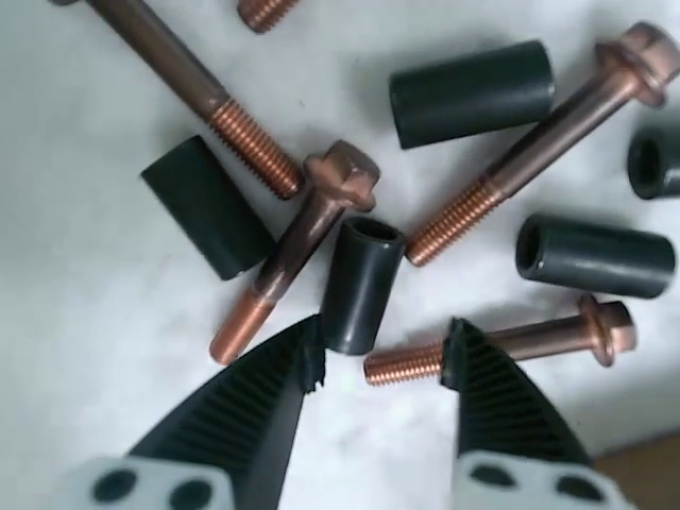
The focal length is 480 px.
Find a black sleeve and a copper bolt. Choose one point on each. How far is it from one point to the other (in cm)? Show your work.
Black sleeve: pixel (360, 285), depth ≈ 12.7 cm
Copper bolt: pixel (510, 342), depth ≈ 13.6 cm
Difference across the image ≈ 4.6 cm
Depth difference = 13.6 − 12.7 = 0.9 cm
Straight-line distance = √(difference across the image² + depth difference²) = √(4.6² + 0.9²) = 4.7 cm
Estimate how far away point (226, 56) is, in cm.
11.8
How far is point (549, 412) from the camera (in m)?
0.09
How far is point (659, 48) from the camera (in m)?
0.10
